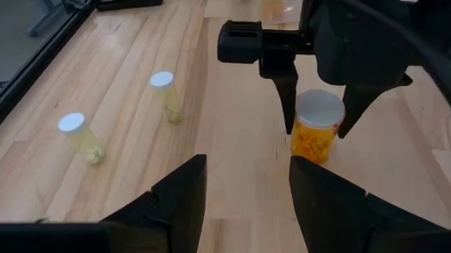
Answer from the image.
Compute the position of the bottle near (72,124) relative to the camera in inches. Axis convention: x right, y up, z backward.
(-6.0, -0.1, -11.1)
